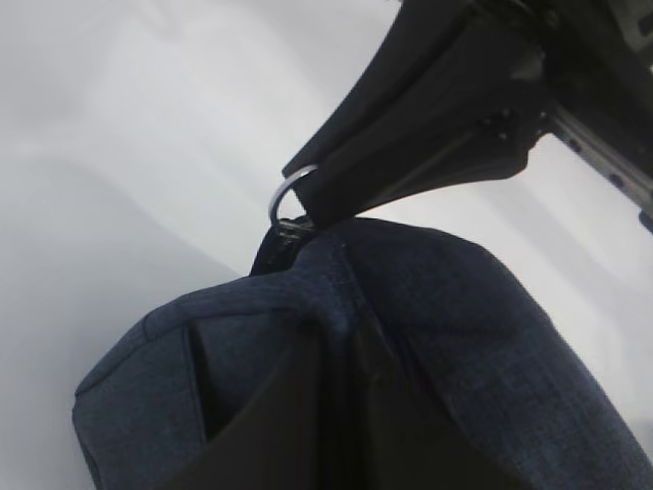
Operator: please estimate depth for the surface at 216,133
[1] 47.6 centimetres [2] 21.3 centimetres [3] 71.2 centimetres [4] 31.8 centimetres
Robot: 4
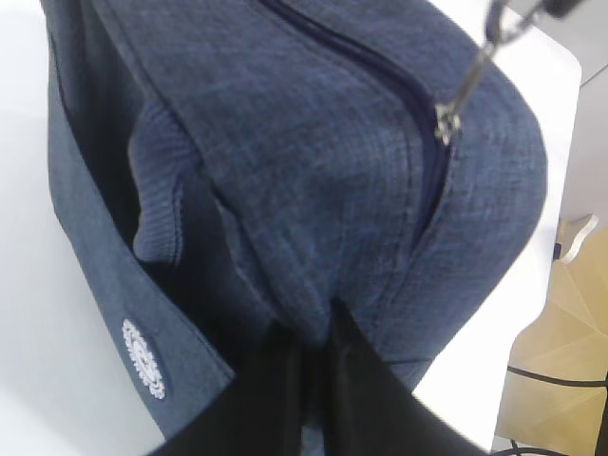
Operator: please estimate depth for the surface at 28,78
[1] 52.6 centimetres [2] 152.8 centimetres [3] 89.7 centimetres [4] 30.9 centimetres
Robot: 4
